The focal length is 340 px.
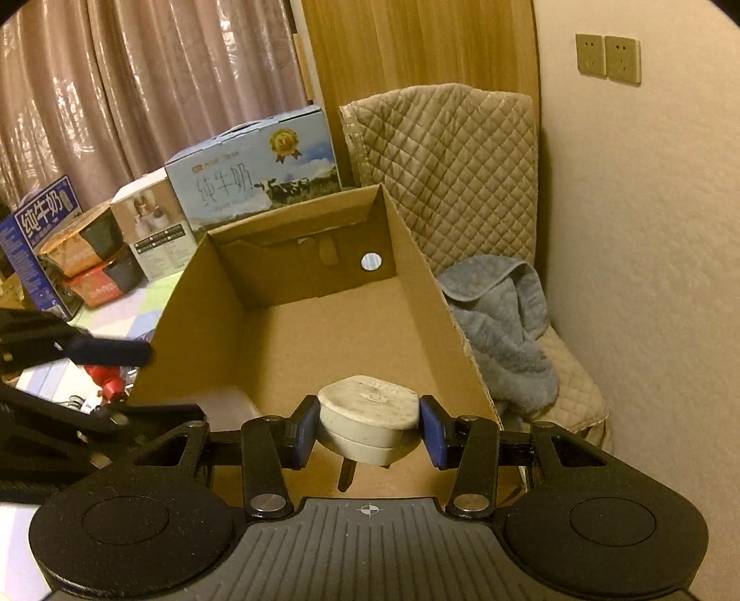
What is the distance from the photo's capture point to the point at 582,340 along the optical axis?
74.5 cm

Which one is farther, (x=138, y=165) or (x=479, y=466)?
(x=138, y=165)

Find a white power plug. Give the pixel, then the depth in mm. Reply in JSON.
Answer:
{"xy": [367, 427], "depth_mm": 111}

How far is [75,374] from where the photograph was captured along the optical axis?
0.409 m

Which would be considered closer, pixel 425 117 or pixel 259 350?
pixel 259 350

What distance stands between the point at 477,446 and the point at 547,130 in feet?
2.714

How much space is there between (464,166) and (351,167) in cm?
22.9

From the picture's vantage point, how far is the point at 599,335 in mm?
669

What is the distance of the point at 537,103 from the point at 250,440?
0.857 m

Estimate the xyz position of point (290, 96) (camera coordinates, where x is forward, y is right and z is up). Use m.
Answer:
(1.188, -0.323, 0.924)

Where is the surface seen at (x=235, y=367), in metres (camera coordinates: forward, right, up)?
(0.355, -0.145, -0.051)

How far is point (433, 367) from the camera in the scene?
0.991 feet

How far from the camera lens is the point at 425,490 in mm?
229

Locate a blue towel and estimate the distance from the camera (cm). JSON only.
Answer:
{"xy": [503, 318], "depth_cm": 66.2}

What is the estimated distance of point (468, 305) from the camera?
69.1 centimetres

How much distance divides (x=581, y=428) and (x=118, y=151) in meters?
1.859

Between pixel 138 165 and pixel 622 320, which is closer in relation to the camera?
pixel 622 320

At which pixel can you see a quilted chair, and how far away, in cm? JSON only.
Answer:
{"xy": [443, 175], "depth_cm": 64.2}

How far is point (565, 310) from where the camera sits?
31.36 inches

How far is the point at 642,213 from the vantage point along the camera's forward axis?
1.473 feet
